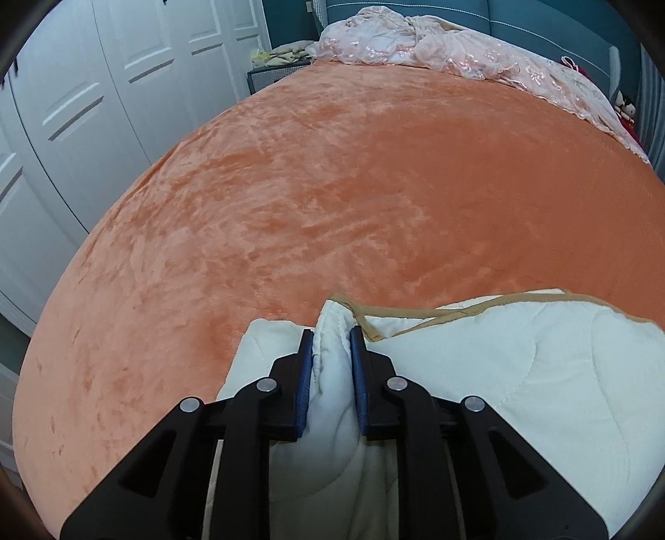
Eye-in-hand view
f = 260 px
Seen from the camera, the surface at <263, 65> lies further off than the orange plush bedspread at <332, 199> by about 37.0 in.
The depth of the surface at <380, 116> is 13.7 in.
Straight-line distance, the surface at <462, 291> to the orange plush bedspread at <332, 199>: 5.3 in.
The camera is separated from the surface at <363, 418> by 2.7 in.
In camera coordinates, the surface at <497, 207> has a depth of 7.9 in.
